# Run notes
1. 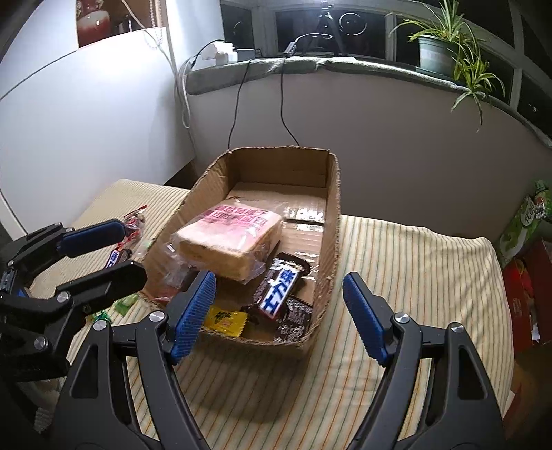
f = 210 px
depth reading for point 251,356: 6.5 inches
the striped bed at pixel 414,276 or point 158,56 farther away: point 158,56
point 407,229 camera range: 9.5 inches
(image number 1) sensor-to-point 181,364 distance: 6.1 inches
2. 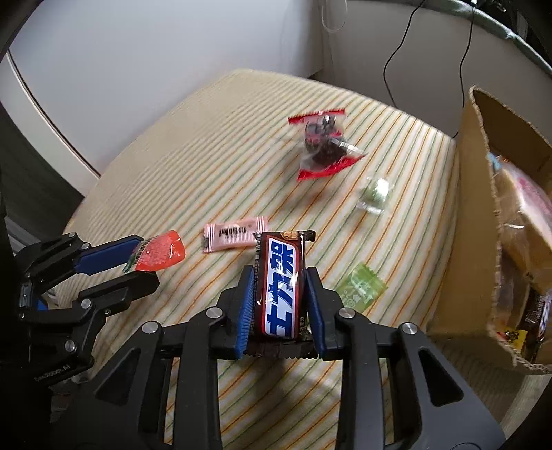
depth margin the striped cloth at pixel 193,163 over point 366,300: 3.3 inches
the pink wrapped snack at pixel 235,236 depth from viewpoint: 5.9 inches
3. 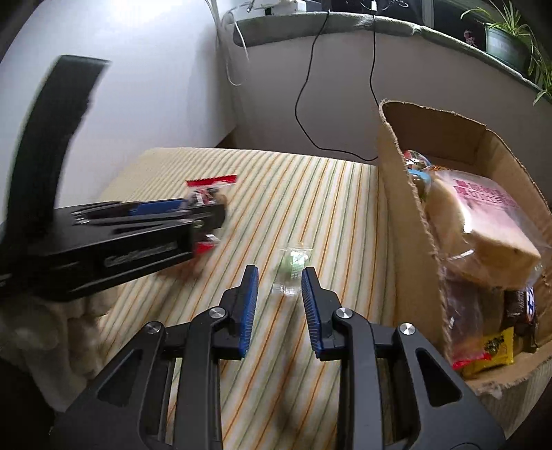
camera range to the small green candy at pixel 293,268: 5.5 inches
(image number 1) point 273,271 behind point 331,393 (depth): 2.7 inches
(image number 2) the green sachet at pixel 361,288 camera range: 4.6 inches
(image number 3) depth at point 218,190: 6.8 inches
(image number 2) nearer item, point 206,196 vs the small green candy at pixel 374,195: the small green candy at pixel 374,195
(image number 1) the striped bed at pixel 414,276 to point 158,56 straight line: 31.5 inches
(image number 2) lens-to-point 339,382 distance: 3.7 inches
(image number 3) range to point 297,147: 21.8 inches
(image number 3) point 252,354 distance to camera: 4.3 inches
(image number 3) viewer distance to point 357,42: 12.1 inches
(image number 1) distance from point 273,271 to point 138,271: 5.2 inches
